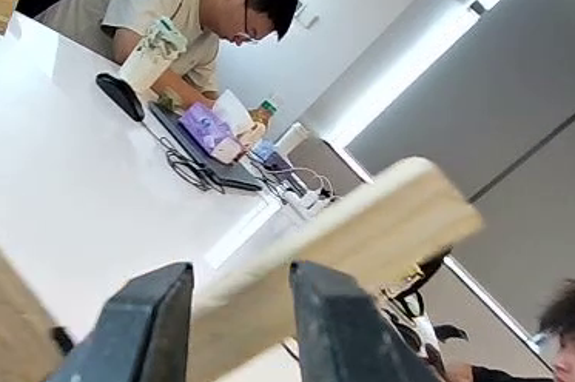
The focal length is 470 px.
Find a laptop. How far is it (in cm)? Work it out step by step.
Location: (228, 174)
Endpoints: (156, 117), (248, 190)
Apparent size = sqrt((248 - 156)**2 + (190 - 117)**2) = 117 px
Actual size ~ 26.2 cm
Depth = focal length * actual size / apparent size = 470 * 26.2 / 117 = 105.2 cm
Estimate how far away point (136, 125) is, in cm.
82.8
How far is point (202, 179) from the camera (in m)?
0.881
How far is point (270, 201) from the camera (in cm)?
123.6
